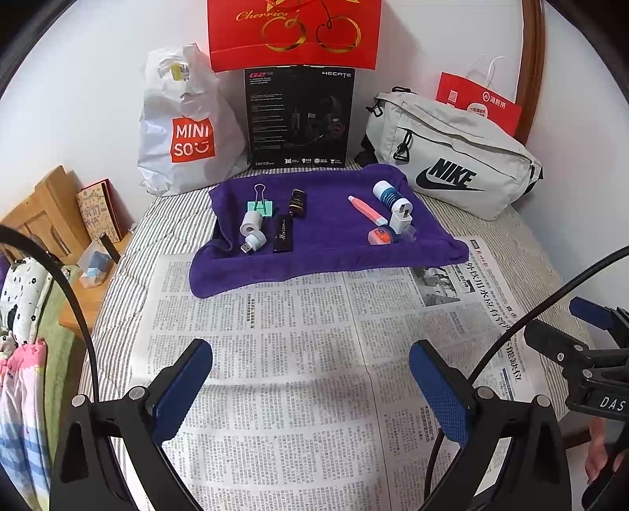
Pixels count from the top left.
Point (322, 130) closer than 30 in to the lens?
Yes
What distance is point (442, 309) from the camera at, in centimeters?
Roughly 27.8 cm
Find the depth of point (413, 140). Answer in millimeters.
Roughly 383 mm
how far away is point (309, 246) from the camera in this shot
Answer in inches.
Roughly 13.3 in
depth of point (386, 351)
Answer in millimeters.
Roughly 243 mm
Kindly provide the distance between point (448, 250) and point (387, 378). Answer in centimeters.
Roughly 20.4 cm
